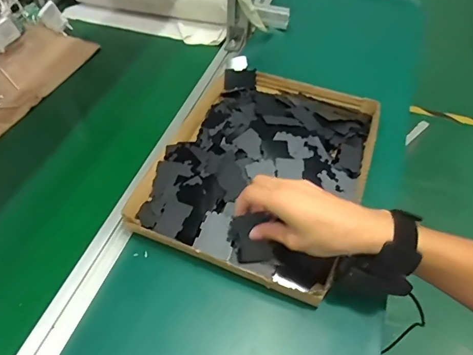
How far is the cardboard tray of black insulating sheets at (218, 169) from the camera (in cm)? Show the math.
Edges: (127, 199), (331, 282)
Physical size ≈ 29.7 cm
Size in the image = √((331 - 127)² + (282 - 199)²) = 220 px
Focal length ≈ 400 px
Distance = focal length × physical size / size in the image = 400 × 29.7 / 220 = 54.0 cm
